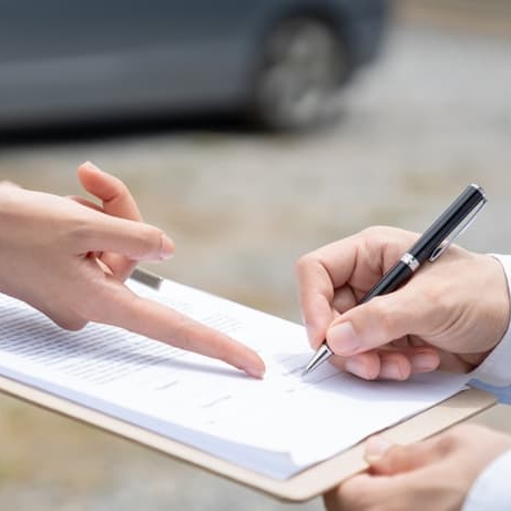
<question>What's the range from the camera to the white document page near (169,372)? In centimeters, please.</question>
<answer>96</answer>
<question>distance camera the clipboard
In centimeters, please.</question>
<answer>88</answer>
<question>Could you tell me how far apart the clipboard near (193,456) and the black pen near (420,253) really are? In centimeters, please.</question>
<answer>20</answer>
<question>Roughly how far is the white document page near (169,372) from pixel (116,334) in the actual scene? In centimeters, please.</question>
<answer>6</answer>
